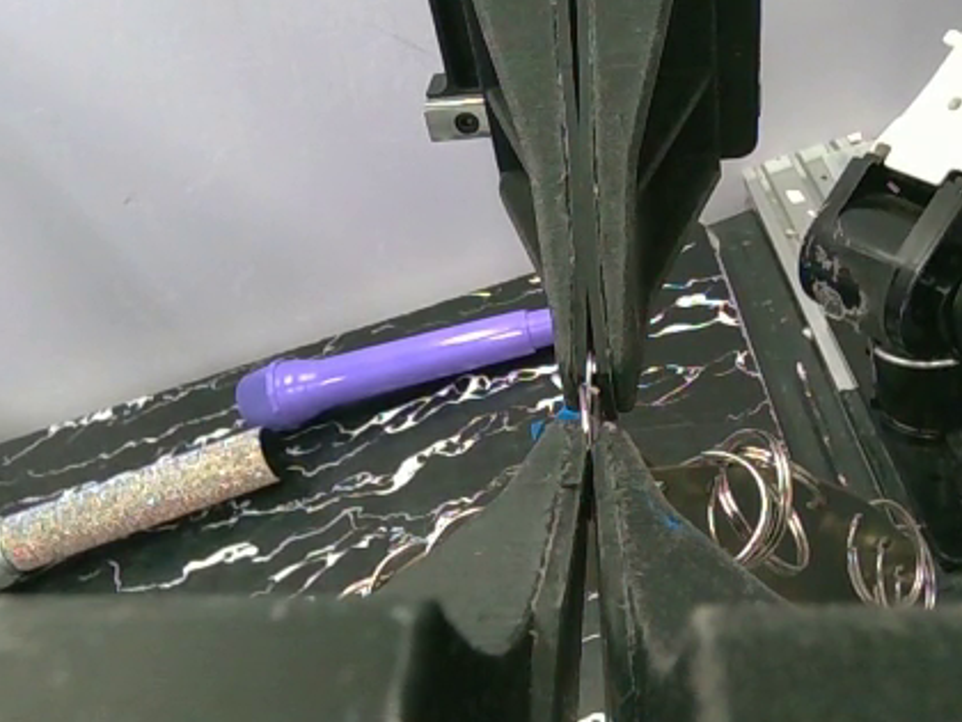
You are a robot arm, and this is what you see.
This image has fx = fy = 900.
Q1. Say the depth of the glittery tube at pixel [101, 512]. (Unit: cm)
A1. 58.9 cm

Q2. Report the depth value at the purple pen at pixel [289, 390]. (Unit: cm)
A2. 61.9 cm

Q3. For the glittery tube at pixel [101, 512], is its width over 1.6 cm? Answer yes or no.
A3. Yes

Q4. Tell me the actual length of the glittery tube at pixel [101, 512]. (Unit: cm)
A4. 18.6 cm

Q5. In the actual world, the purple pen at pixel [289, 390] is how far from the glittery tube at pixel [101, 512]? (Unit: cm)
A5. 14.3 cm

